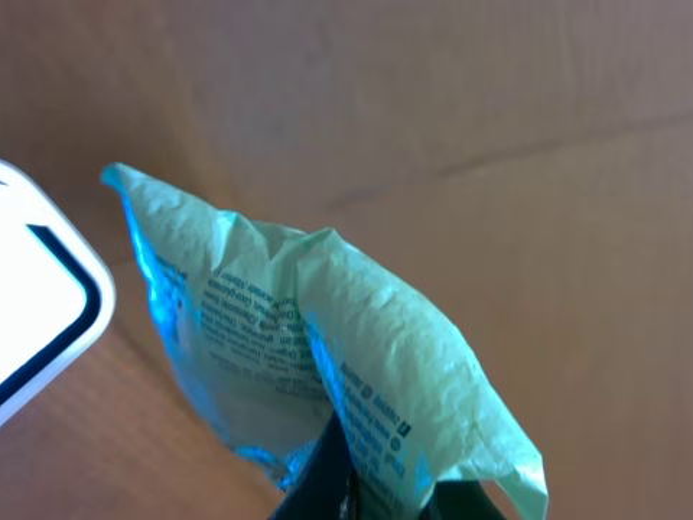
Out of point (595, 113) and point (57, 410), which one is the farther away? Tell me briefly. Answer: Looking at point (595, 113) and point (57, 410), the one further back is point (57, 410).
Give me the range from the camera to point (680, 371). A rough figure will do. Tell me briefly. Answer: Point (680, 371) appears at a camera distance of 0.26 meters.
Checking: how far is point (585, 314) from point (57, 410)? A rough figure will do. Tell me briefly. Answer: The straight-line distance between point (585, 314) and point (57, 410) is 0.30 meters.
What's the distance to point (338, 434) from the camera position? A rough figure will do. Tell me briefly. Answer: From the viewpoint of this photo, point (338, 434) is 0.08 meters away.
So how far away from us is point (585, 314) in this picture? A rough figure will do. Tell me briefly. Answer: Point (585, 314) has a depth from the camera of 0.25 meters.
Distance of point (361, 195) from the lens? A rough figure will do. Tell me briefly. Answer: Point (361, 195) is at a depth of 0.24 meters.
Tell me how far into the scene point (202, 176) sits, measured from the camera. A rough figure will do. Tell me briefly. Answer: From the lens, point (202, 176) is about 0.25 meters away.
